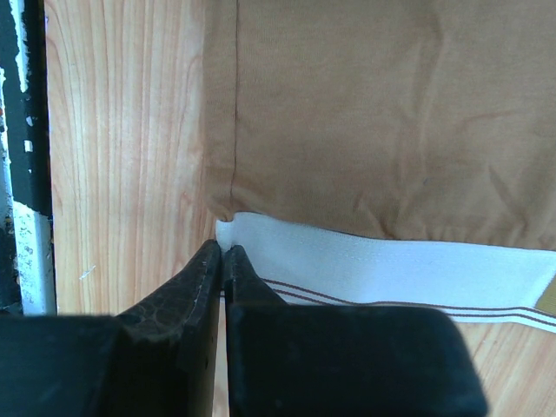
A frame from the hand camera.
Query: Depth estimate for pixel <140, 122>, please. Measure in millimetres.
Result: 133 mm
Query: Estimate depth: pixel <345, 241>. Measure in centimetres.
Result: 15.2 cm
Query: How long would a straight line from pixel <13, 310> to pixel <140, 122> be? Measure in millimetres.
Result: 108 mm
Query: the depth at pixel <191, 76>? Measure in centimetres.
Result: 12.9 cm
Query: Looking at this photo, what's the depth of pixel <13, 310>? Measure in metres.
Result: 0.157 m
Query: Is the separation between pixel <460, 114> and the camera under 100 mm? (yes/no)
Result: No
